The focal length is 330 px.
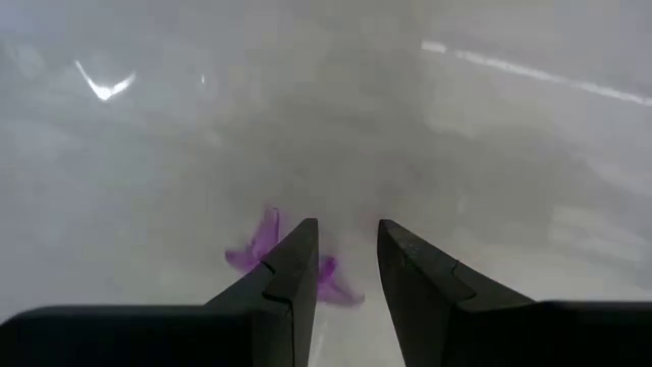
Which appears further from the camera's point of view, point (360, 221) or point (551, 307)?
point (360, 221)

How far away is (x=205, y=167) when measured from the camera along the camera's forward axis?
0.114 meters

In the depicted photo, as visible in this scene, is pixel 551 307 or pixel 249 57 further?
pixel 249 57

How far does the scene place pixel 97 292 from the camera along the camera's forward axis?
136 millimetres

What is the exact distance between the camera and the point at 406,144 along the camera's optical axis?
0.103m

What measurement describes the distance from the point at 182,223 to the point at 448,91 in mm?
101

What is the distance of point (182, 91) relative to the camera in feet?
0.353

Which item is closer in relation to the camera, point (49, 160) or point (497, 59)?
point (497, 59)

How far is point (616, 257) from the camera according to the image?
10.5cm

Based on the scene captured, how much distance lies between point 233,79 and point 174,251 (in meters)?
0.068

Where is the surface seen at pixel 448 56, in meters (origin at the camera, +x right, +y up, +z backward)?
(0.035, 0.036, -0.095)

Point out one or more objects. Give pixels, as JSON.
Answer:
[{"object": "purple trinket", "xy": [267, 248]}]

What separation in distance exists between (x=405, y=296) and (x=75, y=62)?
0.414 feet

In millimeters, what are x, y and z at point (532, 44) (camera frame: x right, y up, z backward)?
(57, 38, -91)

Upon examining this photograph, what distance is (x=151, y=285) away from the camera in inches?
5.16

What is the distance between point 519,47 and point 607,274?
79 millimetres

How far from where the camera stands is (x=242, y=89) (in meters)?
0.105

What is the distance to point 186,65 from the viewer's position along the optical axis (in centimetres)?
10.5
